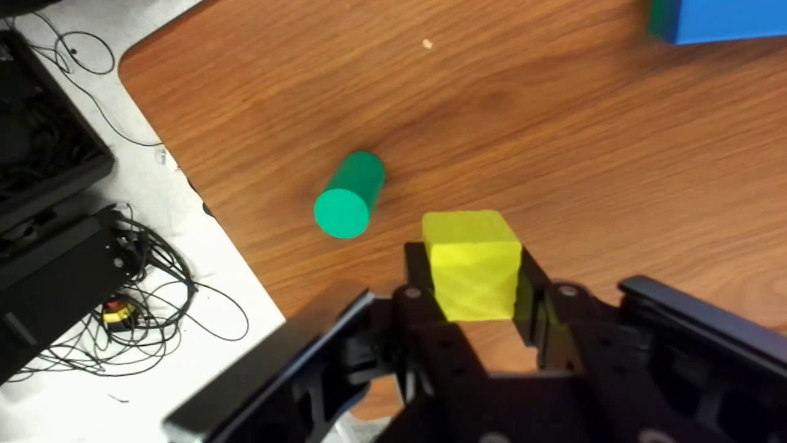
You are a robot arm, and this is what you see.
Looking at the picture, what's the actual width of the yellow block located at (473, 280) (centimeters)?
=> About 3.0 centimeters.
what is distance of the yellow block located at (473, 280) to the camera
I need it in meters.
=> About 0.150 meters.
